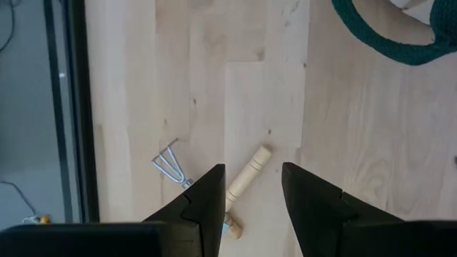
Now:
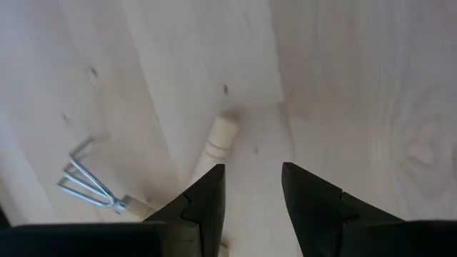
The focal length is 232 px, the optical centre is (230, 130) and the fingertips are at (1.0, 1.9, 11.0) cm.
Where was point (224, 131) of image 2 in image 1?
[263, 155]
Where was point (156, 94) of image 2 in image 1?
[228, 123]
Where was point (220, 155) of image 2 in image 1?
[258, 168]
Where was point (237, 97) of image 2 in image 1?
[274, 137]
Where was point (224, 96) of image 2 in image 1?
[267, 135]
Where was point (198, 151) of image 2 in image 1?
[244, 162]
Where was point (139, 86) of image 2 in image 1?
[219, 116]
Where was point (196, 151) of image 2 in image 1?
[243, 162]
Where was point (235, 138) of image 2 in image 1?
[268, 161]
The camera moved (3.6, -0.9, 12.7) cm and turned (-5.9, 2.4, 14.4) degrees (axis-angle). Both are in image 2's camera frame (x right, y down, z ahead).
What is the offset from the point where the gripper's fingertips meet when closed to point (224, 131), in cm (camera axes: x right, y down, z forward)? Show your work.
Same point in image 1: (263, 155)
Lens distortion: small
Without the rotation = (263, 155) rotated by (5.9, -2.4, -14.4) degrees = (255, 124)
Parallax in x = 255 − 224 = 31 px
Pixels from centre = 255 − 230 = 25 px
Depth = (focal length × move right − pixels from centre × move ahead) ÷ parallax = (232 × 3.6 − 25 × 12.7) ÷ 31 = (835.2 − 317.5) ÷ 31 = 517.7 ÷ 31 = 16.7 cm
Right of the camera = (x − centre x) × depth ÷ focal length = (224 − 230) × 16.7 ÷ 232 = -0.4 cm
Down from the camera = (y − centre y) × depth ÷ focal length = (131 − 130) × 16.7 ÷ 232 = 0.1 cm
From the fingertips = (right, down, depth) − fingertips = (-0.4, 0.1, 16.7) − (1.0, 1.9, 11.0) = (-1.4, -1.8, 5.7) cm
Between the fingers? no
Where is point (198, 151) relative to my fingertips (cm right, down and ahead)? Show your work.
Same point in image 1: (244, 162)
Lens distortion: small
Without the rotation = (244, 162) rotated by (5.9, -2.4, -14.4) degrees = (239, 135)
Parallax in x = 239 − 198 = 41 px
Pixels from centre = 239 − 230 = 9 px
Depth = (focal length × move right − pixels from centre × move ahead) ÷ parallax = (232 × 3.6 − 9 × 12.7) ÷ 41 = (835.2 − 114.3) ÷ 41 = 720.9 ÷ 41 = 17.6 cm
Right of the camera = (x − centre x) × depth ÷ focal length = (198 − 230) × 17.6 ÷ 232 = -2.4 cm
Down from the camera = (y − centre y) × depth ÷ focal length = (151 − 130) × 17.6 ÷ 232 = 1.6 cm
From the fingertips = (right, down, depth) − fingertips = (-2.4, 1.6, 17.6) − (1.0, 1.9, 11.0) = (-3.4, -0.3, 6.6) cm
Between the fingers? no
